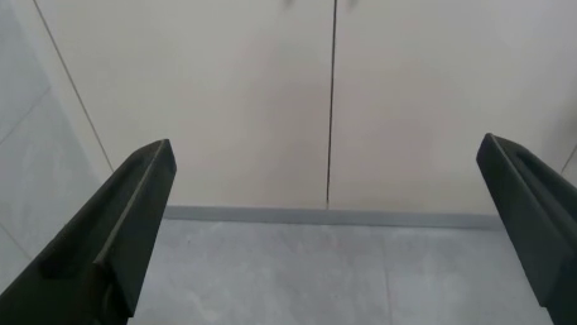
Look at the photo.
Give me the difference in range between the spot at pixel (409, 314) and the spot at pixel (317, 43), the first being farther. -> About 9.1 in further away.
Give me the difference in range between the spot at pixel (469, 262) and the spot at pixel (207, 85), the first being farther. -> About 9.6 in further away.
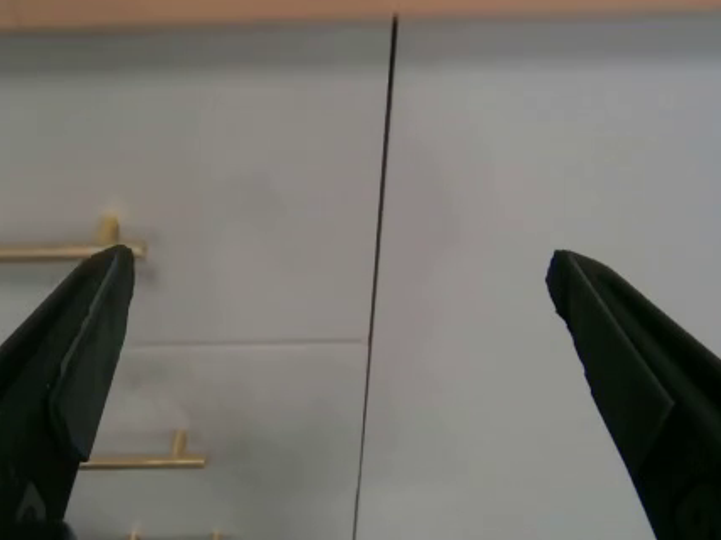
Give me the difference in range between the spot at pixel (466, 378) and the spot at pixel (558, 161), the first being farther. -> About 6.4 in further away.
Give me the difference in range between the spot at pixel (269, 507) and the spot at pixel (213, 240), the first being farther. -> About 12.4 in further away.
